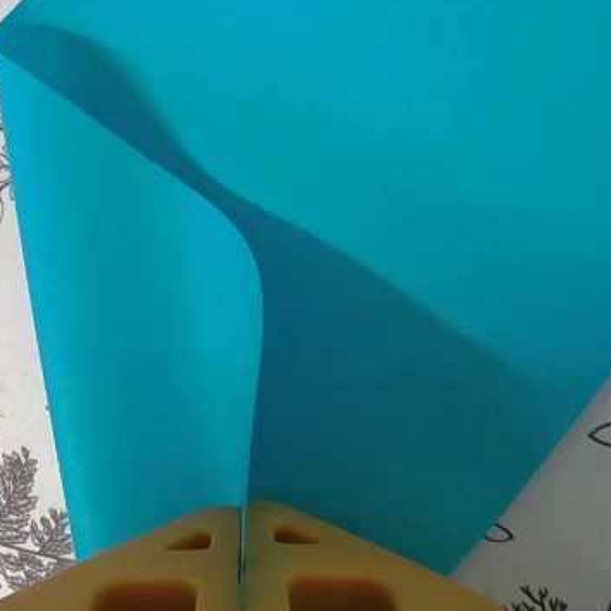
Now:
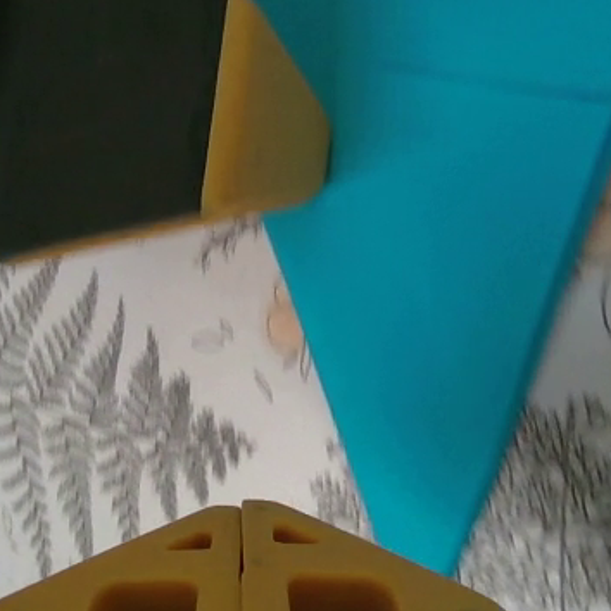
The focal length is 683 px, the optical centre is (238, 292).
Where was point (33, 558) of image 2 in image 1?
out of view
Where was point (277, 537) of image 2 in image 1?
on the gripper
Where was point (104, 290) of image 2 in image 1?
out of view
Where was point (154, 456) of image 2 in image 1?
out of view
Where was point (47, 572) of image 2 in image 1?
out of view
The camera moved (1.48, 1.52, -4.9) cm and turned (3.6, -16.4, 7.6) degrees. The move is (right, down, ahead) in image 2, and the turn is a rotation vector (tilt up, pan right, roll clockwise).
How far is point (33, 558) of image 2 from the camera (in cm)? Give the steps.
Match in image 1: out of view, so can't triangulate
Estimated depth ≈ 19.8 cm
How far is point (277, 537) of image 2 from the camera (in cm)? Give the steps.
Match in image 1: it moves with the camera, so can't triangulate
Estimated depth ≈ 8.2 cm
